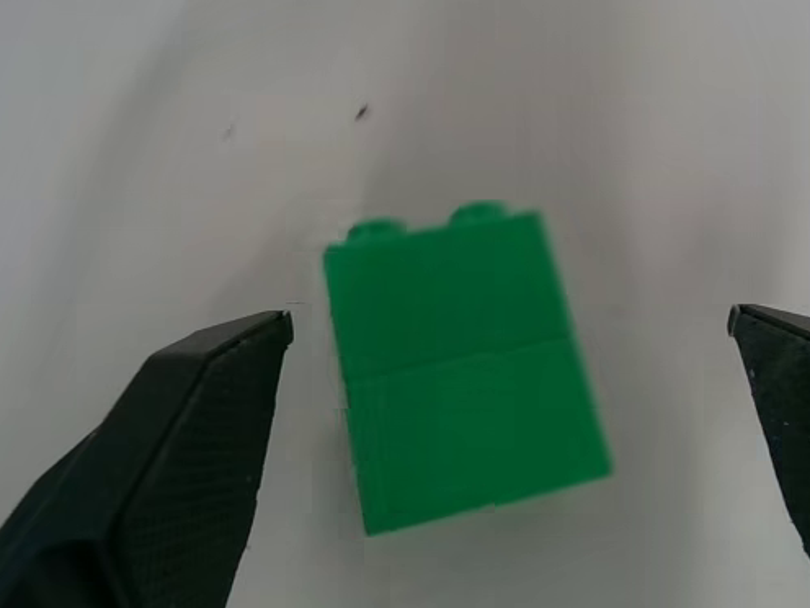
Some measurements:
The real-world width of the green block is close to 3cm.
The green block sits 9cm from the camera.
